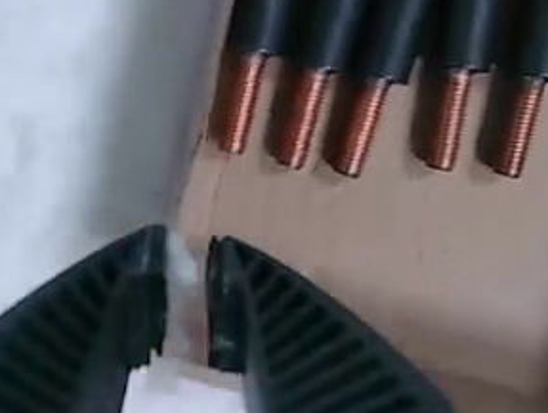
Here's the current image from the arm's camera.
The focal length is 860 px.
Input: Estimate how far from the lens the spot at pixel (474, 389) is. In centimetres, please. No need to be exact.
Output: 27cm
Input: Estimate how far from the lens the spot at pixel (415, 412) is. In centimetres, please. No need to be exact.
Output: 10cm
Input: Estimate how far from the lens the spot at pixel (121, 33) is. In centimetres, please. No need to be exact.
Output: 25cm
Input: Estimate how far from the lens the spot at pixel (115, 283) is. In centimetres, please. No need to be exact.
Output: 12cm
Input: Estimate how far from the lens the spot at pixel (463, 106) is. In centimetres, please. No need to be exact.
Output: 26cm
Input: Estimate how far from the lens the spot at pixel (281, 194) is. In centimetres, please. No need to be exact.
Output: 26cm
Input: Estimate the distance between the camera and the spot at pixel (172, 188). In centimetres, please. No need to be exact.
Output: 26cm
